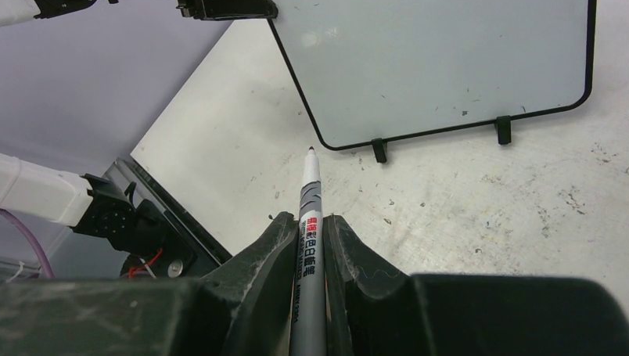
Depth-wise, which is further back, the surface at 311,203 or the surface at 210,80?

the surface at 210,80

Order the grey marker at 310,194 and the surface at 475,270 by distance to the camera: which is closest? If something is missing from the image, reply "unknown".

the grey marker at 310,194

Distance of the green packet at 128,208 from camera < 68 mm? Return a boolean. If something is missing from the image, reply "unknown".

unknown

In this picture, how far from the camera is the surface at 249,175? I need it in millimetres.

547 mm

